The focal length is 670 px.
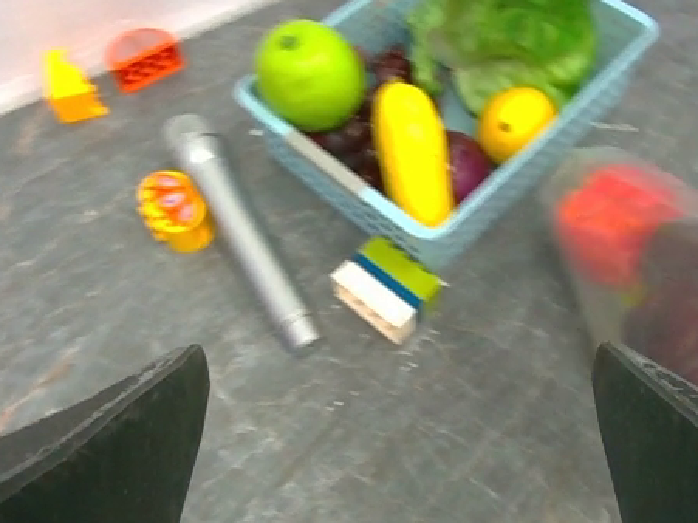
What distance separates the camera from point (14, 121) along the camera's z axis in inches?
25.43

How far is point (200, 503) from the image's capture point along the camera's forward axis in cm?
45.5

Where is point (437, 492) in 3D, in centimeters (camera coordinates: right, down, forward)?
(6.0, 15.7, 44.5)

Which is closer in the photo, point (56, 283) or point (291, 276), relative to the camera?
point (291, 276)

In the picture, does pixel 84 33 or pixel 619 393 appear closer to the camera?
pixel 619 393

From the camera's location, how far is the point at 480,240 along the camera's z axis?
544mm

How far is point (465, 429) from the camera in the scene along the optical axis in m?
0.465

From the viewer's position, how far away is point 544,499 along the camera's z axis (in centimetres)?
43.7

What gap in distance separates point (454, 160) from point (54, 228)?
33.6cm

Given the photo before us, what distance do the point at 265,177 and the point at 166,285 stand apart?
4.98 inches

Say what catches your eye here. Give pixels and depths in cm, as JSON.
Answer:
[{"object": "light-blue basket", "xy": [482, 205], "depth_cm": 48.5}]

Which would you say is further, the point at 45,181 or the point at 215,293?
the point at 45,181

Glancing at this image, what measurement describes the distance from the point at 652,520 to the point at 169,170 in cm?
54.9

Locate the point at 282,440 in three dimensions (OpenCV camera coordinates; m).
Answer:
(-0.046, 0.125, 0.472)

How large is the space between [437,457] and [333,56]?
296 millimetres

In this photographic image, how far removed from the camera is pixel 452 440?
1.517 feet

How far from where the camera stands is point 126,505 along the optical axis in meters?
0.108

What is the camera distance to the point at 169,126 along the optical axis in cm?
57.3
